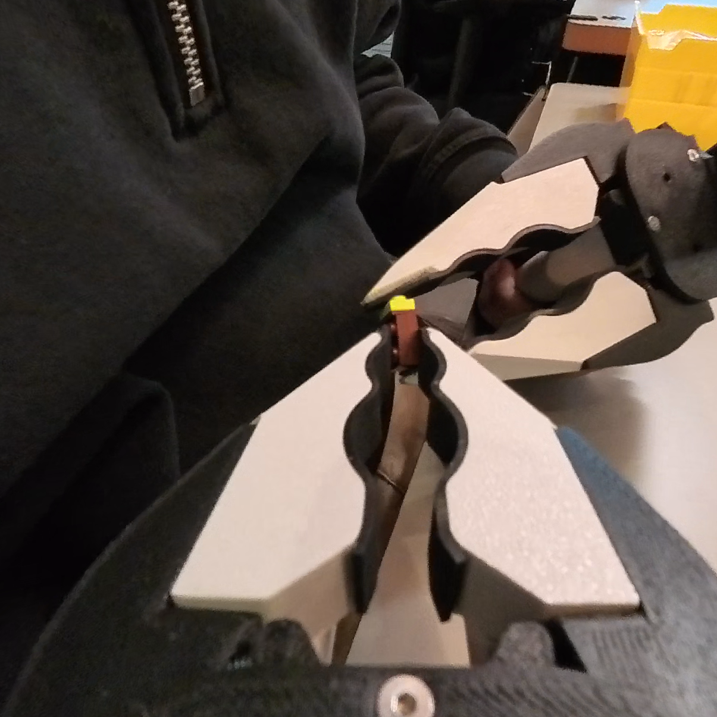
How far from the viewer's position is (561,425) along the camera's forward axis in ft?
0.738

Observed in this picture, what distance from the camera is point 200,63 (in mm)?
142

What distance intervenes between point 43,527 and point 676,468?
9.41 inches

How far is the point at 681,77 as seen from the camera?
0.415 m

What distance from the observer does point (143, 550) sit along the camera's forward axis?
2.87 inches

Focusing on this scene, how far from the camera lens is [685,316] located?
0.578 ft

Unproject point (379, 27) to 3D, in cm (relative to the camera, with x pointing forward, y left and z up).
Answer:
(35.3, -2.0, 23.5)

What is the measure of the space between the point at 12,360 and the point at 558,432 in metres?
0.103

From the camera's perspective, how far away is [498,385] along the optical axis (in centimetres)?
10.4

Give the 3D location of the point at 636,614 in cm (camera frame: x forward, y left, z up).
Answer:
(5.8, -3.7, -3.4)

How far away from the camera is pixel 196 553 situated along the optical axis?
7.2 centimetres

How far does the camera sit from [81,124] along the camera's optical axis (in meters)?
0.112
